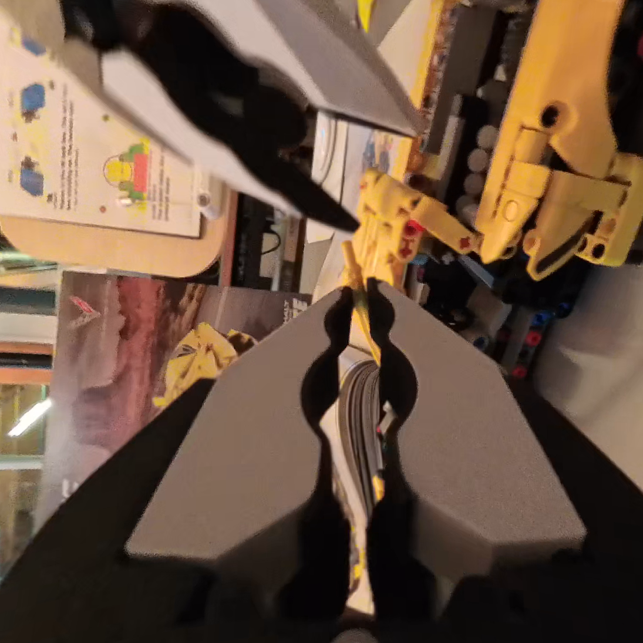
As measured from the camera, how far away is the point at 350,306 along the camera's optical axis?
0.137 m

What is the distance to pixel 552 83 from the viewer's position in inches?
4.59

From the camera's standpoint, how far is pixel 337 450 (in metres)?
0.314

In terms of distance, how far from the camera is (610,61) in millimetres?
132

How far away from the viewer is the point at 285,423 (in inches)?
3.35

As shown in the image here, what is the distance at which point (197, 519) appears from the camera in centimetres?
7.0

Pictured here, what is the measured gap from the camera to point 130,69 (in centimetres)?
16.4

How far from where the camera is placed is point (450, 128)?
0.169 metres

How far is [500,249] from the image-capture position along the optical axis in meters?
0.133

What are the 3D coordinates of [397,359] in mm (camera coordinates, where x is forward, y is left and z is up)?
(103, -18, -8)
